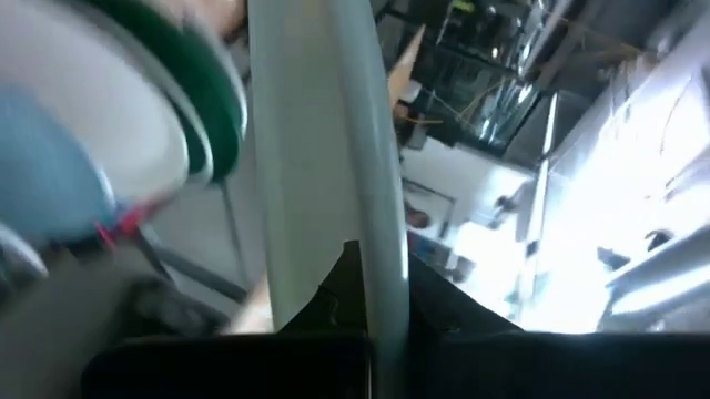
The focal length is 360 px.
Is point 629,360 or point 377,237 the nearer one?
point 629,360

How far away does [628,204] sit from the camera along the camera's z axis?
3.067 m

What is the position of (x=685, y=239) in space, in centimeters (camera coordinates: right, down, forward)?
(171.2, 21.9, 184.8)

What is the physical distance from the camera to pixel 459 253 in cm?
439.9

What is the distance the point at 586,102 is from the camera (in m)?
4.187

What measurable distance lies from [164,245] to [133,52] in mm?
2168

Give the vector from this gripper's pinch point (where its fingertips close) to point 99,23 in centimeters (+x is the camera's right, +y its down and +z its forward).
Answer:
(-18.2, -13.6, 13.3)

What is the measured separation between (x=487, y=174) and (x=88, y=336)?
415.7 cm

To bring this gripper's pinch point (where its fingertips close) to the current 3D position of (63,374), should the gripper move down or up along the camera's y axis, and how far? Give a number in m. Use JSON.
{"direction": "down", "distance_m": 0.860}

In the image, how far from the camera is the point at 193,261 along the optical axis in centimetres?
257.2

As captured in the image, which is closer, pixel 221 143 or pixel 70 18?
pixel 70 18

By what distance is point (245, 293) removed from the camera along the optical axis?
2.033 metres

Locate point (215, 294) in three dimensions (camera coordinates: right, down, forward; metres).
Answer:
(-0.782, 0.552, 2.061)

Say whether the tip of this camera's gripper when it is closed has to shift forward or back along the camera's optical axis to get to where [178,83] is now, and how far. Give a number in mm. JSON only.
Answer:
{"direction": "forward", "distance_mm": 168}

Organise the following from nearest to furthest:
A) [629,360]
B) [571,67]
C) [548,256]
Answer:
[629,360], [548,256], [571,67]

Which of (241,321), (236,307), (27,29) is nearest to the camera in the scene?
(27,29)

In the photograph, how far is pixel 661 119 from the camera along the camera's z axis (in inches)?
123.00

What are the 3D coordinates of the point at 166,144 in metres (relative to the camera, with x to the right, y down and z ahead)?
(-0.160, -0.046, 0.310)

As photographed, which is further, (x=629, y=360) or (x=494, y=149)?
(x=494, y=149)

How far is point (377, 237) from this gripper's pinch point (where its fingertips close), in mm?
42

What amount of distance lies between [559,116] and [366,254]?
497.5cm

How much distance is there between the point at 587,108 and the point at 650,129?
3.602ft

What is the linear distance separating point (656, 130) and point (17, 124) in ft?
13.528

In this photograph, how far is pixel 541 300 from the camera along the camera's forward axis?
2.932 metres

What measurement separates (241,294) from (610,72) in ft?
14.516

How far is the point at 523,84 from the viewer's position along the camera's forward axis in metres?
4.212

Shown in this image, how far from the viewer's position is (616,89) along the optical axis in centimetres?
388.8
